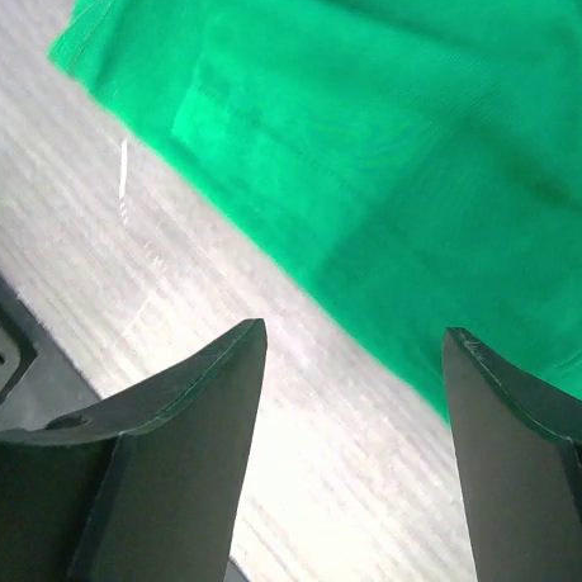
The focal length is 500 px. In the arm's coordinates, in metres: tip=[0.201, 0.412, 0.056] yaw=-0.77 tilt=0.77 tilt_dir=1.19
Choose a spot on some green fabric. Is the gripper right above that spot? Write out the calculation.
Green fabric: pixel (517, 160)
Where the gripper would land: (386, 311)
Offset right in the picture ≈ 0.043 m
Offset up in the picture ≈ 0.053 m
Picture right, in the arm's axes = (cos(yaw), sin(yaw)) = (cos(-0.77), sin(-0.77)) = (0.718, -0.696)
Picture up, in the arm's axes = (-sin(yaw), cos(yaw)) = (0.696, 0.718)
Move = offset right × picture right + offset up × picture up = 0.043 × (0.718, -0.696) + 0.053 × (0.696, 0.718) = (0.068, 0.008) m
Goal = tip + move = (0.201, 0.412) + (0.068, 0.008) = (0.269, 0.420) m
Distance to move = √(0.068² + 0.008²) = 0.068 m
Lined up (within 0.02 m)? 0.068 ≥ 0.02, so no
